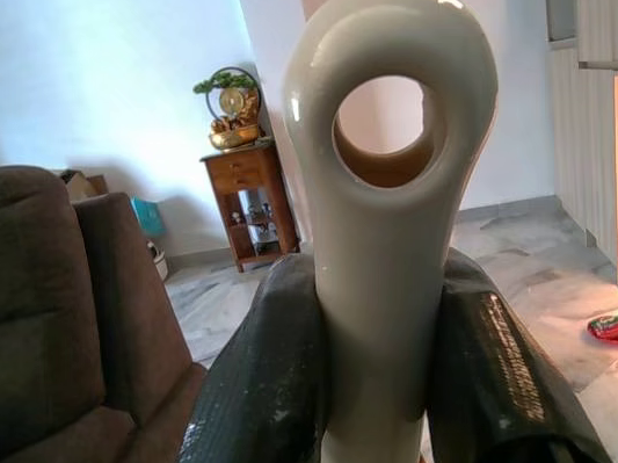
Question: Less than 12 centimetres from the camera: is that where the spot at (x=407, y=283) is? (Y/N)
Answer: Y.

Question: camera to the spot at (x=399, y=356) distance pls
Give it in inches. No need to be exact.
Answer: Somewhere near 3 inches.

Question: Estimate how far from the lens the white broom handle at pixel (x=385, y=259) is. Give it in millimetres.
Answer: 64 millimetres or so.

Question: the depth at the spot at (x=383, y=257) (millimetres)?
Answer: Close to 64 millimetres.

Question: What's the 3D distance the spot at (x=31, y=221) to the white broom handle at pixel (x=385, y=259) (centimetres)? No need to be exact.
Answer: It's about 86 centimetres.

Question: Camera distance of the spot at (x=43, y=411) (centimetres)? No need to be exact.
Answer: I'd estimate 77 centimetres.

